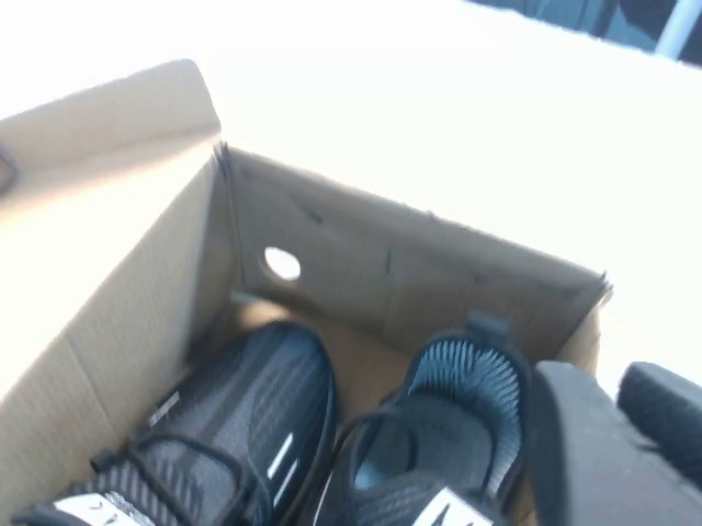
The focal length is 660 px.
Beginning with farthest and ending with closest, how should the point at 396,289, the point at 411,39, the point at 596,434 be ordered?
1. the point at 411,39
2. the point at 396,289
3. the point at 596,434

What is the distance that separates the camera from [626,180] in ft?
1.793

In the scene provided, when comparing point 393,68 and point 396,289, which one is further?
point 393,68

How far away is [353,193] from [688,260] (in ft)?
1.001

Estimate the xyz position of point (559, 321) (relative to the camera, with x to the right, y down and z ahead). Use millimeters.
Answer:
(102, 21, 321)

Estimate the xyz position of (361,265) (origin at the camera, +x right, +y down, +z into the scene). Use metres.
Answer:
(0.008, -0.007, 0.361)

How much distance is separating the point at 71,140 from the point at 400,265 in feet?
0.569

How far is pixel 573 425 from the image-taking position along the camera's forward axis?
3.46 inches

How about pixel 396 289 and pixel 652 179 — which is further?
pixel 652 179

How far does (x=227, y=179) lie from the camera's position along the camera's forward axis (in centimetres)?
34.5

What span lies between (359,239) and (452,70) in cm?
34.3

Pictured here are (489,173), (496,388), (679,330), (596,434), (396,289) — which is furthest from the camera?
(489,173)

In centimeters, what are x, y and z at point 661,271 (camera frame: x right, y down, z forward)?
(22.9, -0.5, 49.0)

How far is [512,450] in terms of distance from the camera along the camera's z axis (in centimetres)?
29.3

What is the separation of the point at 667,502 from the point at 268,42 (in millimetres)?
630

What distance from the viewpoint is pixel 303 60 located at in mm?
623

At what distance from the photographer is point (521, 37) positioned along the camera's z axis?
666mm

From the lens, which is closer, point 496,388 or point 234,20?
point 496,388

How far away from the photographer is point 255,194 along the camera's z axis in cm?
34.5

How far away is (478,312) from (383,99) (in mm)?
319

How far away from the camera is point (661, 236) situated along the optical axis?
510mm

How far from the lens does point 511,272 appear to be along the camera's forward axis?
12.44 inches

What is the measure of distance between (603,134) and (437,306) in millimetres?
316
